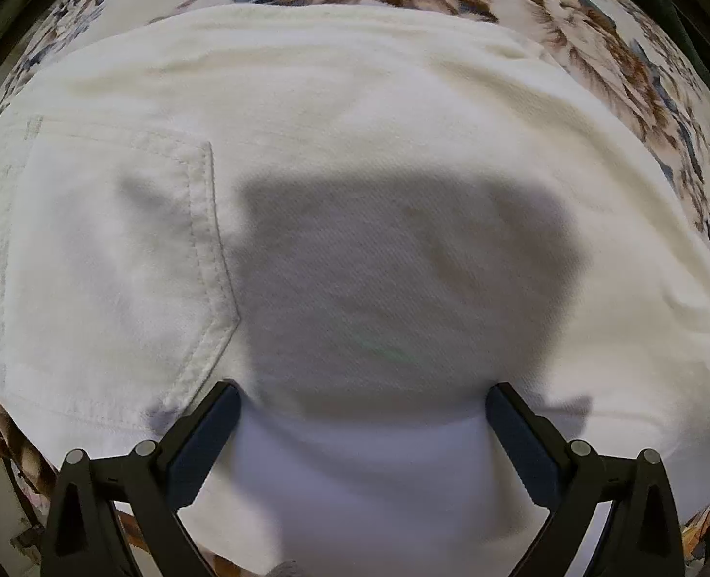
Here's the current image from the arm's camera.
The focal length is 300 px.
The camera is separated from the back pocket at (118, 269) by 9.6 cm.
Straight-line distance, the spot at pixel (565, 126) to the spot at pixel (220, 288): 16.2 cm.
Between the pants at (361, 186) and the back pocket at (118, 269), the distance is 10.5 cm.
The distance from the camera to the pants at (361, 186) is 9.5 cm.
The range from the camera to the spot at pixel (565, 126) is 9.6 cm.
